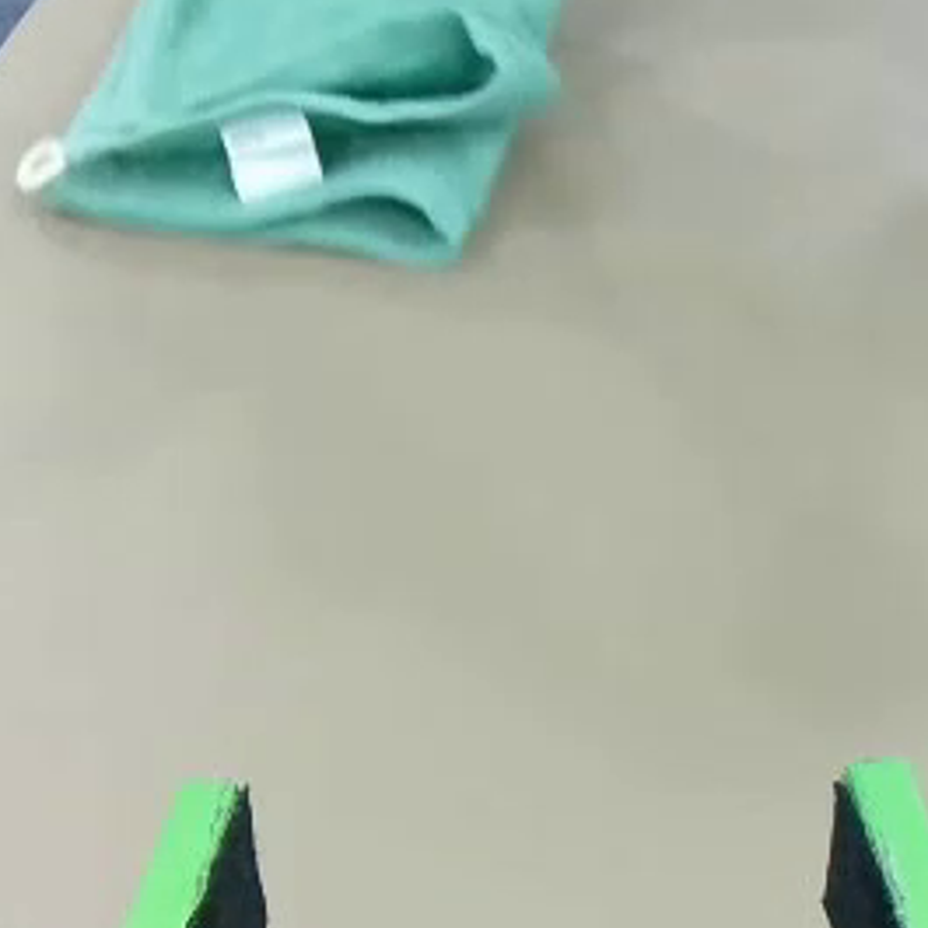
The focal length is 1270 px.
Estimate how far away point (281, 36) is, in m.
0.455
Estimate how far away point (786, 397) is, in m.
0.408
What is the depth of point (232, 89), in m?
0.436
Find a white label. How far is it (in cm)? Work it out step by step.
Location: (271, 148)
Endpoints: (228, 168), (313, 146)
Apparent span = sqrt((313 - 228)^2 + (168 - 146)^2) = 88 px
True span: about 3.1 cm
Distance = focal length * true span / apparent span = 1270 * 3.1 / 88 = 44.7 cm
